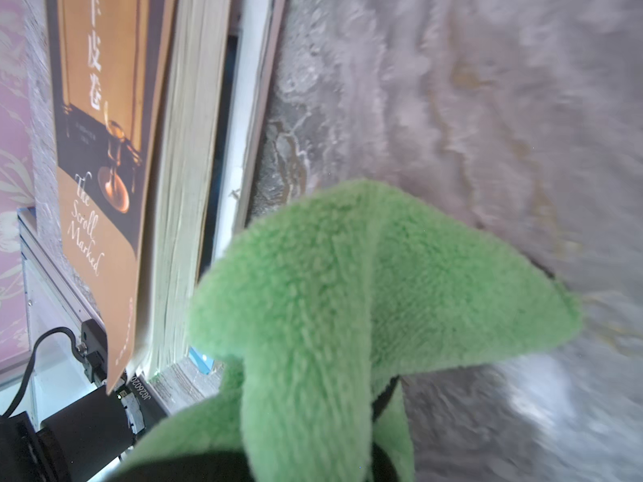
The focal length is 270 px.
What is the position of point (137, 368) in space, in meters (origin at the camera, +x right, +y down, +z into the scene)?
(-0.111, 0.071, 0.153)

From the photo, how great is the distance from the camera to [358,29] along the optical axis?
111 mm

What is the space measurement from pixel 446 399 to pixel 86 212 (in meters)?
0.226

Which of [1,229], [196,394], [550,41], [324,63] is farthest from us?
[1,229]

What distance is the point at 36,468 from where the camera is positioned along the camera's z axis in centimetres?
20.2

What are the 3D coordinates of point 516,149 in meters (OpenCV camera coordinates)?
(0.065, -0.029, 0.097)

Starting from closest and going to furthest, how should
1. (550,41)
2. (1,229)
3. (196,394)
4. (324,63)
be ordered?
(550,41), (324,63), (196,394), (1,229)

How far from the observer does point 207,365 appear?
0.191 metres

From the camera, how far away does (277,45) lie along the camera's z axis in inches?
4.98

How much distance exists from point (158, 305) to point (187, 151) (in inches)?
3.02

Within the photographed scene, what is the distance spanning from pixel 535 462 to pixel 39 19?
0.453 metres

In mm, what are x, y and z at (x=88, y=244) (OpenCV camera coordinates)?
(-158, 2, 170)

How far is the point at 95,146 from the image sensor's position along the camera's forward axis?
145 mm

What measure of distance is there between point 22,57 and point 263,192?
1.341 ft

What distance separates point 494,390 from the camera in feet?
0.373

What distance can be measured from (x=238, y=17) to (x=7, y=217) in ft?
1.600

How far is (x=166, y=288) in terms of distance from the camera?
0.451ft

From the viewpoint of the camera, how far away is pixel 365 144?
11.8 centimetres

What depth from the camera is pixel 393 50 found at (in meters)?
0.107

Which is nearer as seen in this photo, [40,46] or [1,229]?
[40,46]

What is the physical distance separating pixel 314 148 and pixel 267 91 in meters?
0.034

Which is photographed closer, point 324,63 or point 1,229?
point 324,63

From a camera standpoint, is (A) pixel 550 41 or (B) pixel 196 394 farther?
(B) pixel 196 394
